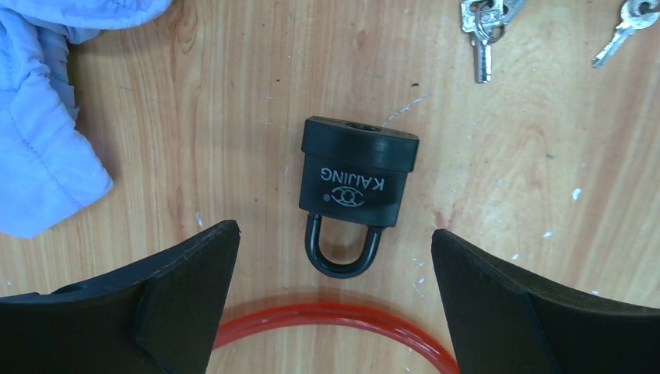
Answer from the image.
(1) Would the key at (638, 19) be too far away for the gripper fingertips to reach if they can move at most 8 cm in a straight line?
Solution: yes
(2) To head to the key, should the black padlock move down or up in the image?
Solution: up
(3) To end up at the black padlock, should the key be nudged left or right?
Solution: left
